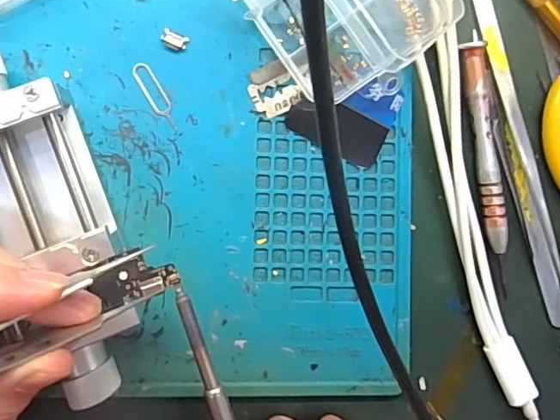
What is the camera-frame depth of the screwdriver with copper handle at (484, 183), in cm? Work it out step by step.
Edges: (471, 42), (505, 296)
True size parallel to the image plane ~ 11.3 cm
Size in pixels = sqrt((505 - 471)**2 + (296 - 42)**2) = 256 px
Focal length ~ 490 px
Depth = focal length * true size / size in pixels = 490 * 11.3 / 256 = 21.6 cm
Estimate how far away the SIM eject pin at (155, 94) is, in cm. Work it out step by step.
Edges: (135, 63), (174, 126)
True size parallel to the image plane ~ 3.2 cm
Size in pixels = sqrt((174 - 135)**2 + (126 - 63)**2) = 74 px
Depth = focal length * true size / size in pixels = 490 * 3.2 / 74 = 21.2 cm
